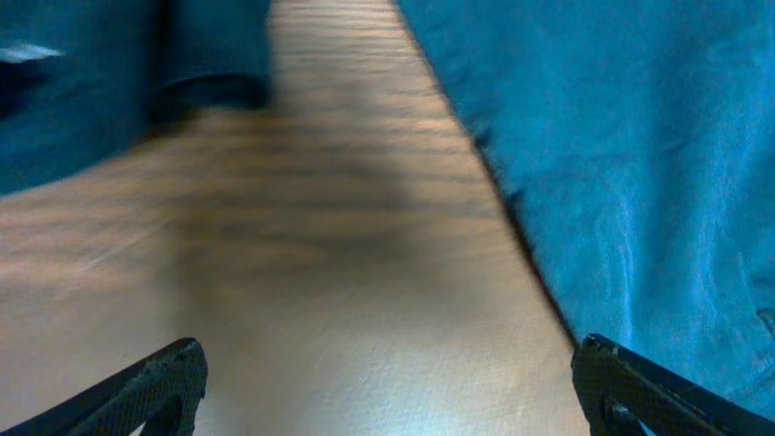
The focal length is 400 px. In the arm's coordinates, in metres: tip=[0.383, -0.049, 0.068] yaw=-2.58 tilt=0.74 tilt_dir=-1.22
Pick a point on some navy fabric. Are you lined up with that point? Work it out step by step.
Navy fabric: at (609, 91)
Going straight down, the gripper lands at: (354, 343)
Offset right in the picture ~ 0.129 m
Offset up in the picture ~ 0.127 m
Picture right, in the arm's axes = (cos(yaw), sin(yaw)) = (cos(-2.58), sin(-2.58)) = (-0.846, -0.533)
Picture up, in the arm's axes = (-sin(yaw), cos(yaw)) = (0.533, -0.846)
Move = offset right * picture right + offset up * picture up = 0.129 * (-0.846, -0.533) + 0.127 * (0.533, -0.846) = (-0.041, -0.176) m
Target = tip + move = (0.383, -0.049) + (-0.041, -0.176) = (0.342, -0.225) m
Length of the move = sqrt((-0.041)**2 + (-0.176)**2) = 0.181 m
Lined up (within 0.02 m)? 0.181 >= 0.02, so no
